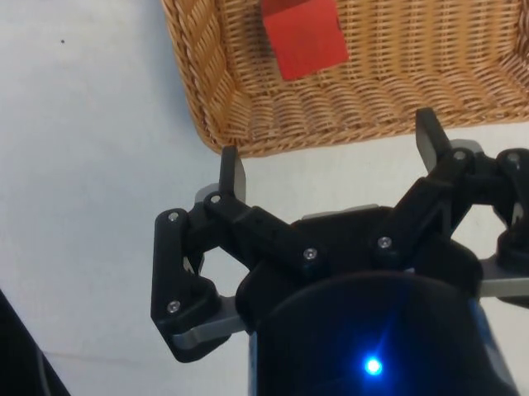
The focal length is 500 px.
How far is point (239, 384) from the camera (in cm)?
72.6
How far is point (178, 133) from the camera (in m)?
0.465
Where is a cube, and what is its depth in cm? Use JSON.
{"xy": [303, 35], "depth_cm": 34.9}
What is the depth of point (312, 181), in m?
0.509
